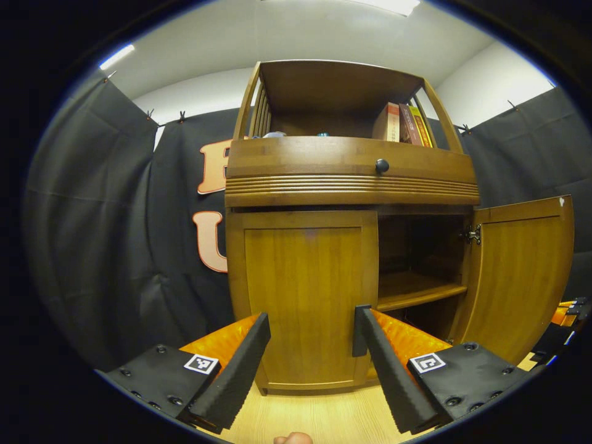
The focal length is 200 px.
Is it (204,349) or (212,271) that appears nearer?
(204,349)

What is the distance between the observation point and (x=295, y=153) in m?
0.361

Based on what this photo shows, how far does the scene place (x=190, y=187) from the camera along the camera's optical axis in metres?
0.938

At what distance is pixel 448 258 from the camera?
1.462 ft

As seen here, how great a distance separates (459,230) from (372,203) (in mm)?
315

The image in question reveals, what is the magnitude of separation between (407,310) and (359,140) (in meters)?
0.773

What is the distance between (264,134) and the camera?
698mm

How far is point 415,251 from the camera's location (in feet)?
2.105

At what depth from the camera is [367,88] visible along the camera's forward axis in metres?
0.595

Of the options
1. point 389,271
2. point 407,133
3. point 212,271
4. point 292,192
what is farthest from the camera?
point 212,271

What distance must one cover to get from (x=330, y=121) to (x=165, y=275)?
1197mm

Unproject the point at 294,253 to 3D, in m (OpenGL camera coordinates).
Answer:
(-0.003, -0.066, -0.362)

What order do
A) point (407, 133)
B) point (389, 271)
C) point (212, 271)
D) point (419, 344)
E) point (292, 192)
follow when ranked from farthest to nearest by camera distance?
1. point (212, 271)
2. point (389, 271)
3. point (407, 133)
4. point (292, 192)
5. point (419, 344)

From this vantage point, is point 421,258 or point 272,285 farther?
point 421,258

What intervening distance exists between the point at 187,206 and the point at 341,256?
0.893 metres

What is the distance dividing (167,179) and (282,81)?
32.43 inches

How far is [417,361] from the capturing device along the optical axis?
0.056 metres

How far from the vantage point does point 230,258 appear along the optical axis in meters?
0.359

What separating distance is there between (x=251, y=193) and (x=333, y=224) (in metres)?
0.165

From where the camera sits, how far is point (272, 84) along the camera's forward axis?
61.4 cm

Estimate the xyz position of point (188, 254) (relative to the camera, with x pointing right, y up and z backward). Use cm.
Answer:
(-57.3, -19.3, -92.2)

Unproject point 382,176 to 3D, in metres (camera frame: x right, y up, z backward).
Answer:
(0.168, 0.103, -0.353)

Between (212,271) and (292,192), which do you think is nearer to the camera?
(292,192)
